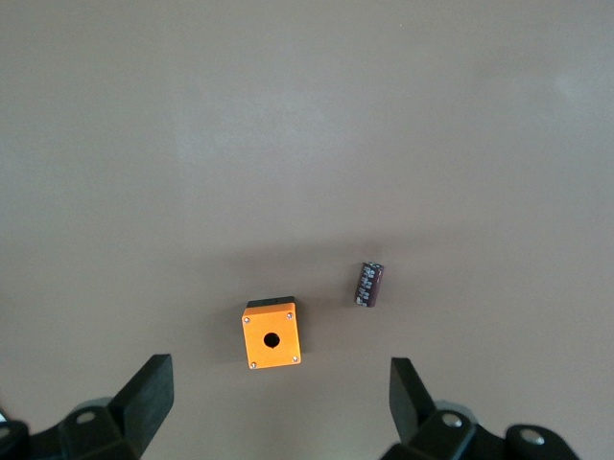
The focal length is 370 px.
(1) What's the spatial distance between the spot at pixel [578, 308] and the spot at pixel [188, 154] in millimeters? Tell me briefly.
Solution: Roughly 646 millimeters.
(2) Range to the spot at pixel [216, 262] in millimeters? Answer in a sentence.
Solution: It's 550 millimeters away.
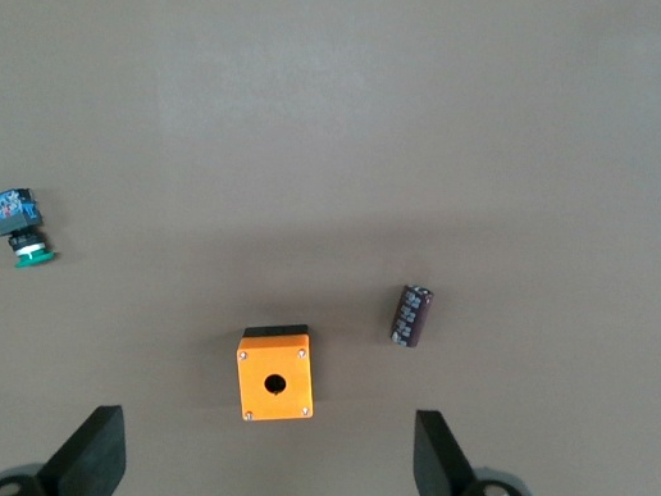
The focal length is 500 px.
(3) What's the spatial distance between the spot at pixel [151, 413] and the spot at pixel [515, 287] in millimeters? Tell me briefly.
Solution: Roughly 438 millimeters.
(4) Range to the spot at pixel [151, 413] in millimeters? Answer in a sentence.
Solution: It's 568 millimeters away.
